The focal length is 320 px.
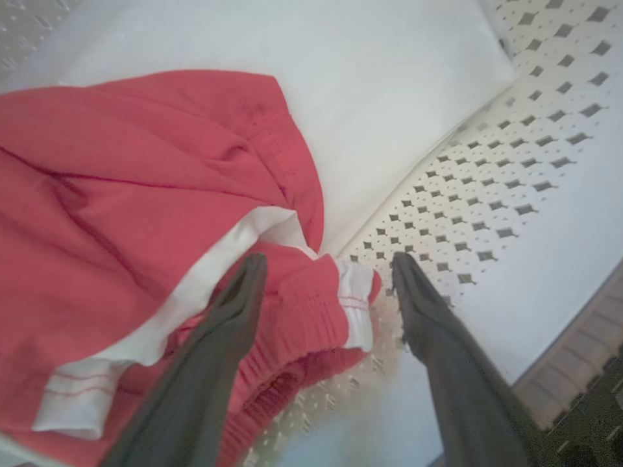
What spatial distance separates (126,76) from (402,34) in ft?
0.474

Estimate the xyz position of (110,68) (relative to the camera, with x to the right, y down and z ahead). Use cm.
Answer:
(-9.5, -7.9, 15.2)

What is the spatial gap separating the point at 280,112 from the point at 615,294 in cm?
14.8

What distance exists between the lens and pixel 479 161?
166 millimetres

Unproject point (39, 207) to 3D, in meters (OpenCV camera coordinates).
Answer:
(-0.089, -0.008, 0.108)

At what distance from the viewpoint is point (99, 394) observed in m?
0.106

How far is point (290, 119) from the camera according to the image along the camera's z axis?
0.521ft

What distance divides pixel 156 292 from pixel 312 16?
0.152m

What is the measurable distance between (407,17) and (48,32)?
170 mm

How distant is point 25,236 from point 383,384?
5.29 inches

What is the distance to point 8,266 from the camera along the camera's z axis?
104mm

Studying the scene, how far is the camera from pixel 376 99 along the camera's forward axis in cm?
17.7

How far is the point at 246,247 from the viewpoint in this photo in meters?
0.129

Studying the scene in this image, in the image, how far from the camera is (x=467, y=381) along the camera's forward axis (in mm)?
66

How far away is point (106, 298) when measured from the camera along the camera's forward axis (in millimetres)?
112

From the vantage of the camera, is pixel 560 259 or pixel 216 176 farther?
pixel 216 176

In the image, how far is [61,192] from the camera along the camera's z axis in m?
0.115

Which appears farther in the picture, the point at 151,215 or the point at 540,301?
the point at 151,215

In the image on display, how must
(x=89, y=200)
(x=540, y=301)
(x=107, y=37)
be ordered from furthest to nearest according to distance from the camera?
(x=107, y=37), (x=89, y=200), (x=540, y=301)

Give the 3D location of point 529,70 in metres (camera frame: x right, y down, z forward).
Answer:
(0.111, -0.083, 0.148)

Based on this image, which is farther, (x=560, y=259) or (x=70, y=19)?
(x=70, y=19)

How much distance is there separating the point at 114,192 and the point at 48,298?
40mm

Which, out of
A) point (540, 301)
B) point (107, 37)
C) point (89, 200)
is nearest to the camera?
point (540, 301)
